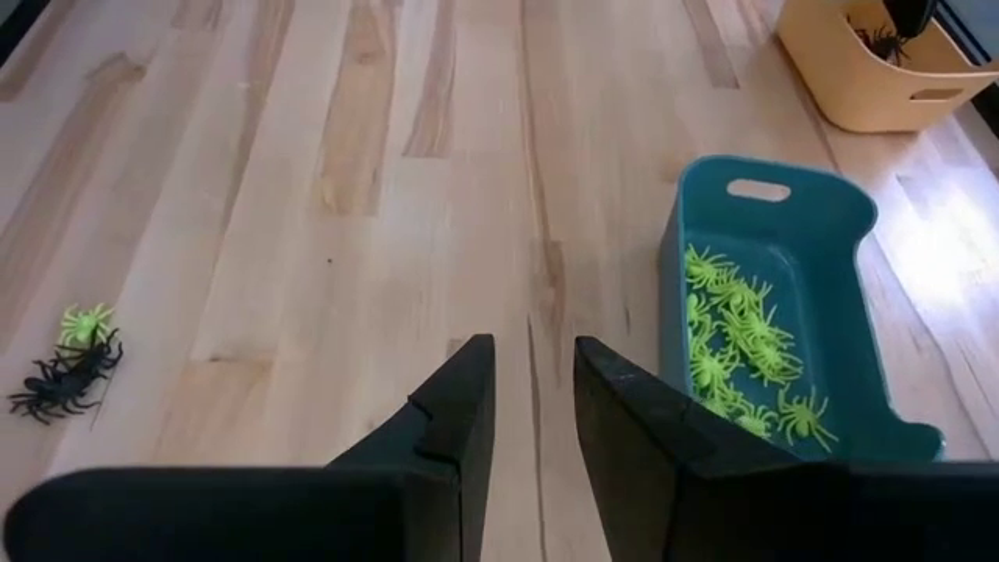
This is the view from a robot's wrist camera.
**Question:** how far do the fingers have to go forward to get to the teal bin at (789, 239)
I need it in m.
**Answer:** 0.19 metres.

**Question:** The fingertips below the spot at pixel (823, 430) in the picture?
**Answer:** Nope.

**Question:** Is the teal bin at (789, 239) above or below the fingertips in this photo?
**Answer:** Above.

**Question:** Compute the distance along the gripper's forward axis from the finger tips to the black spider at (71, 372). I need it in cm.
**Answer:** 12 centimetres.

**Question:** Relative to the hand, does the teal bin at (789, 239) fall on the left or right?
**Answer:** Right.

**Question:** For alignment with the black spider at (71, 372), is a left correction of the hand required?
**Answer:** Yep.

